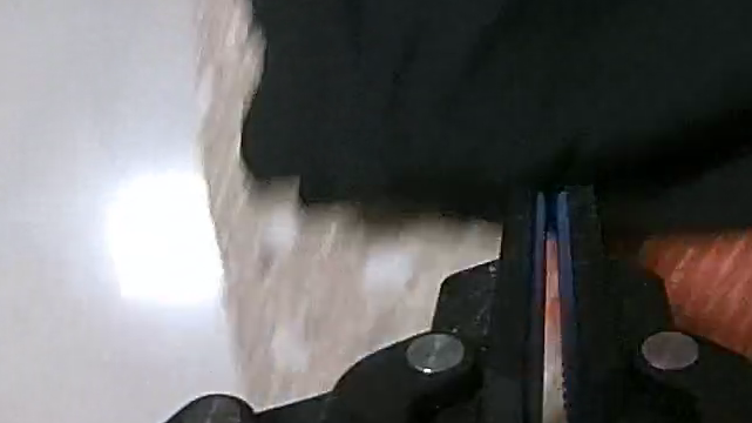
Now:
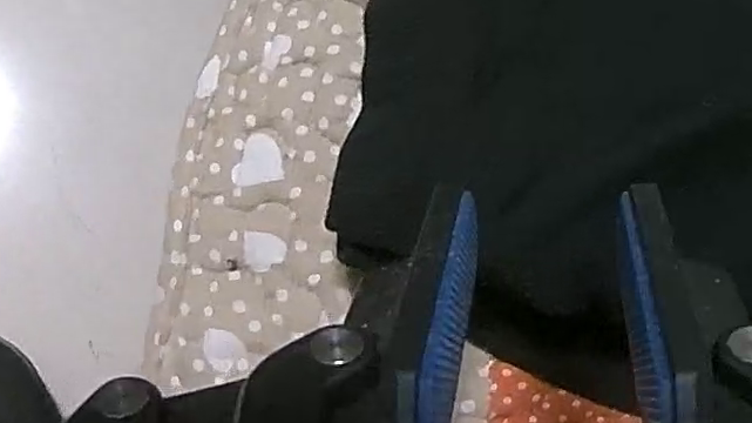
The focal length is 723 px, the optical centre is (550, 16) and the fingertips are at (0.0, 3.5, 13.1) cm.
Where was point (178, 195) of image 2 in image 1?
[217, 212]
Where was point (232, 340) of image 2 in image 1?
[288, 334]
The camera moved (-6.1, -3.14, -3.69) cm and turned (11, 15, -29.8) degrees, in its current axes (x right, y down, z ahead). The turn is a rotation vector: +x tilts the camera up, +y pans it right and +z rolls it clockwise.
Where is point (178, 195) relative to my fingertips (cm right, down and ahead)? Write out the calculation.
In image 1: (217, 212)
Lens distortion: noticeable, but triangulation still works here
Without the rotation = (217, 212) rotated by (-11, -15, 29.8) degrees = (-185, 115)
Disparity in x = -185 - 178 = -363 px
Pixels from centre = -185 - 550 = -735 px
Depth = (focal length * move right - pixels from centre * move ahead) / disparity = (723 * (-6.1) - (-735) * (-3.69)) / (-363) = (-4410.3 - 2712.15) / (-363) = -7122.45 / (-363) = 19.6 cm
Right of the camera ≈ -11.4 cm
Down from the camera ≈ 5.5 cm
From the fingertips = (right, down, depth) - fingertips = (-11.4, 5.5, 19.6) - (0.0, 3.5, 13.1) = (-11.4, 2.0, 6.5) cm
Between the fingers? no
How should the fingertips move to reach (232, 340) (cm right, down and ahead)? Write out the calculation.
In image 1: (288, 334)
Lens distortion: noticeable, but triangulation still works here
Without the rotation = (288, 334) rotated by (-11, -15, 29.8) degrees = (-203, 301)
Disparity in x = -203 - 232 = -435 px
Pixels from centre = -203 - 550 = -753 px
Depth = (focal length * move right - pixels from centre * move ahead) / disparity = (723 * (-6.1) - (-753) * (-3.69)) / (-435) = (-4410.3 - 2778.57) / (-435) = -7188.87 / (-435) = 16.5 cm
Right of the camera ≈ -8.5 cm
Down from the camera ≈ 8.6 cm
From the fingertips = (right, down, depth) - fingertips = (-8.5, 8.6, 16.5) - (0.0, 3.5, 13.1) = (-8.5, 5.1, 3.4) cm
Between the fingers? no
